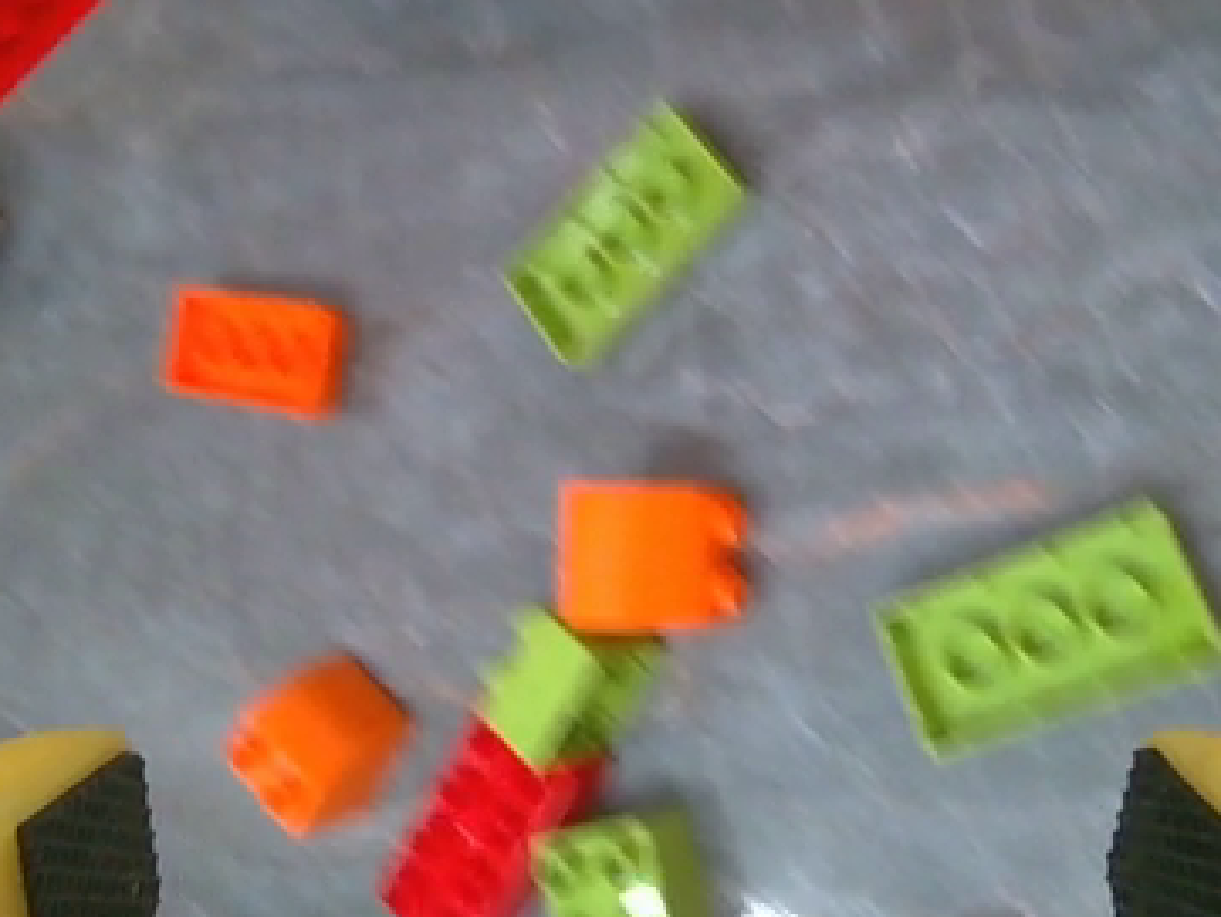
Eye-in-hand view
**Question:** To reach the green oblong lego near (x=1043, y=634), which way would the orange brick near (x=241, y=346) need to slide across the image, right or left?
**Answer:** right

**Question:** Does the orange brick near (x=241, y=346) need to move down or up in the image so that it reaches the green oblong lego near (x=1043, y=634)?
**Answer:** down

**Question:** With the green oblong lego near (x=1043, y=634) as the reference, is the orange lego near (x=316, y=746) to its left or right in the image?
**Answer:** left

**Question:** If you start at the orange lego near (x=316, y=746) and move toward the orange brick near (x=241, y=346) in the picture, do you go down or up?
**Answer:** up

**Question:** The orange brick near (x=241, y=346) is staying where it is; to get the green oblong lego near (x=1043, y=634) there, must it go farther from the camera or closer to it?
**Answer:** farther

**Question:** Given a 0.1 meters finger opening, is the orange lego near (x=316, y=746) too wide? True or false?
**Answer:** False.

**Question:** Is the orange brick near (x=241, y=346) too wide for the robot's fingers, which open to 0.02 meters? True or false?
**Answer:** True.

